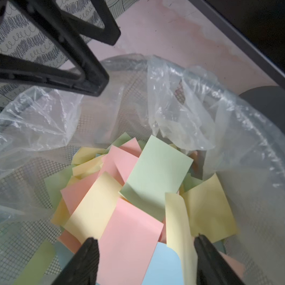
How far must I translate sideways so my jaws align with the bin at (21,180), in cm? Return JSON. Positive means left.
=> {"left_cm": 11.2}
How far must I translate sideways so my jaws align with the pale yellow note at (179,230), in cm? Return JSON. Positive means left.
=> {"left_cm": -3.1}
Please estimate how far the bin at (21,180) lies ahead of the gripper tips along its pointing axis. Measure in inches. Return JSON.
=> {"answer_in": 2.7}
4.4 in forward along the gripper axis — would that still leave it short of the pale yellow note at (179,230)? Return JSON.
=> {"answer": false}
